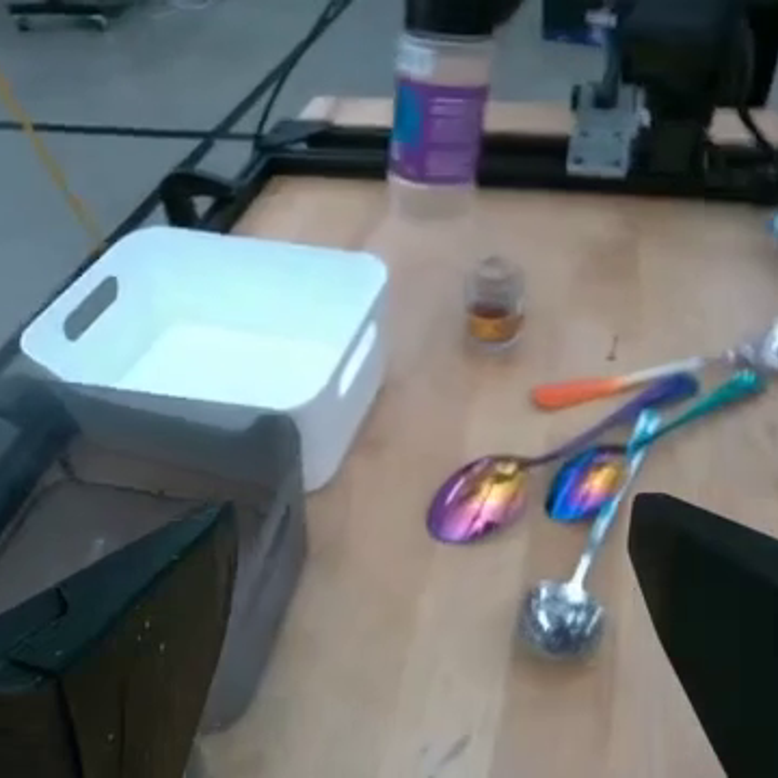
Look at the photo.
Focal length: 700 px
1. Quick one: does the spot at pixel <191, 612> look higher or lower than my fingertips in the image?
The spot at pixel <191, 612> is lower in the image.
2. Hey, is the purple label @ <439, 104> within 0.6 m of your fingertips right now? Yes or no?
yes
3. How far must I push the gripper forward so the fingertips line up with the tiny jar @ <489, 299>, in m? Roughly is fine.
Still 0.35 m.
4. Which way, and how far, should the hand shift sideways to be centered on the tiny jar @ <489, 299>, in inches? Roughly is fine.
My estimate is 3 in to the right.
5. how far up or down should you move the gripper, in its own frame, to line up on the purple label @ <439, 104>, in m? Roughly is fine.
Move the gripper 0.07 m up.
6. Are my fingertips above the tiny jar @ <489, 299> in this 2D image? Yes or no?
No.
